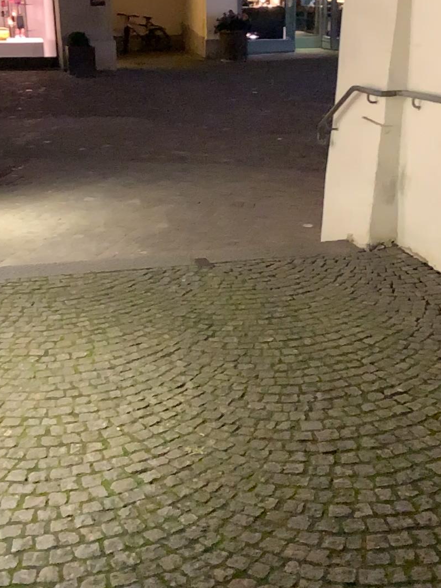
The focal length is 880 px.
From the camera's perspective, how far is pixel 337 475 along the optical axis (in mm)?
2523

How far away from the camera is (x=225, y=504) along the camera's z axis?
2400 millimetres

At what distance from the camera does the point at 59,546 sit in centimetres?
223

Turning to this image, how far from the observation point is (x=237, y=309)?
154 inches

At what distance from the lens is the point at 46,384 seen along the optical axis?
3198 mm

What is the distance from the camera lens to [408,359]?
3.30 meters

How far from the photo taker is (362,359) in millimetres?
3327

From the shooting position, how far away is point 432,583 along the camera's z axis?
2.03 metres

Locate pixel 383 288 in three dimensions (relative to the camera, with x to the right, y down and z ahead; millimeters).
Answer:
(768, -24, 4108)

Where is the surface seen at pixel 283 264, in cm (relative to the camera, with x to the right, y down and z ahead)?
(33, -16, 456)

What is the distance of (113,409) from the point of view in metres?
2.99
